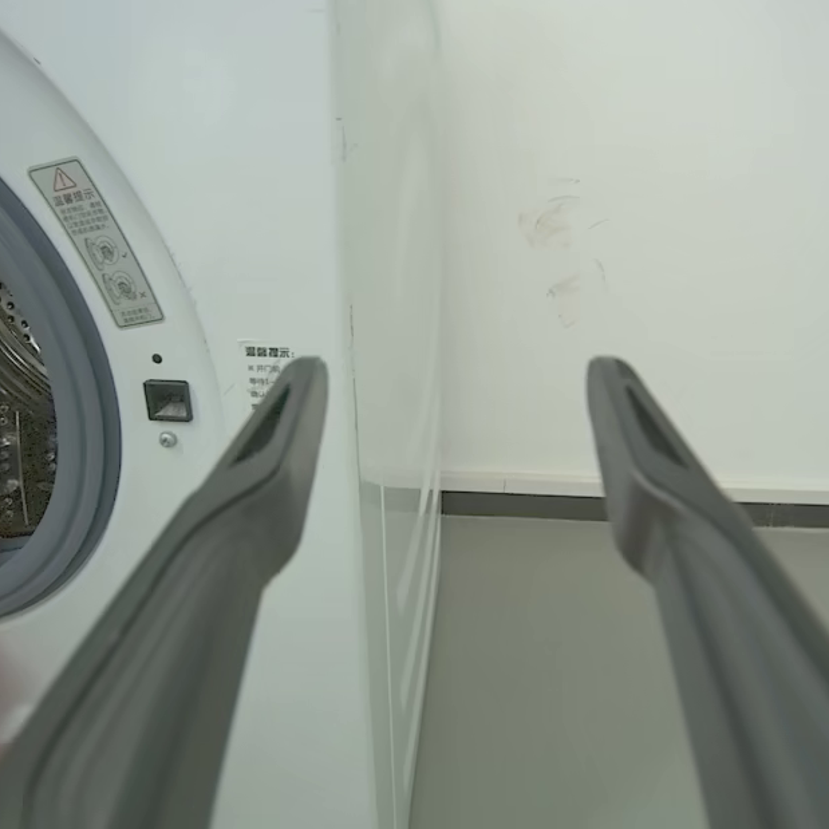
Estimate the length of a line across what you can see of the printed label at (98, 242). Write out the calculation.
Real size ≈ 8.3 cm
Edge pixels: (53, 164), (146, 324)
Size in the image = √((146 − 53)² + (324 − 164)²) = 185 px
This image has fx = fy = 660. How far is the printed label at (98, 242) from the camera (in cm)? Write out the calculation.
Depth = focal length × real size ÷ size in the image = 660 × 8.3 ÷ 185 = 29.6 cm
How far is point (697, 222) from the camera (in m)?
0.873
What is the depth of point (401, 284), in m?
0.449
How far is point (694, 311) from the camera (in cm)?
91.2
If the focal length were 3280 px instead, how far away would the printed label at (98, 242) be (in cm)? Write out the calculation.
Depth = focal length × real size ÷ size in the image = 3280 × 8.3 ÷ 185 = 147.2 cm
